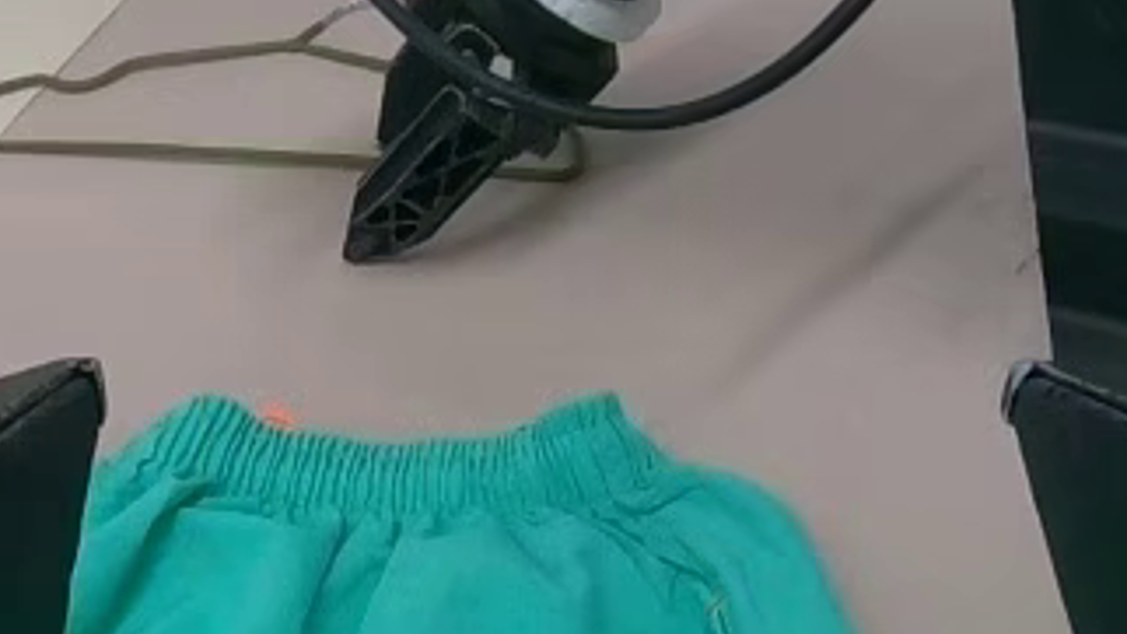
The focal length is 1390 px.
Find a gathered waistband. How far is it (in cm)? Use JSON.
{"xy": [582, 457], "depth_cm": 33.5}
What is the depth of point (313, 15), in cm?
58.3
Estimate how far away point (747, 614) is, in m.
0.293
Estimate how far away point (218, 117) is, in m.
0.525
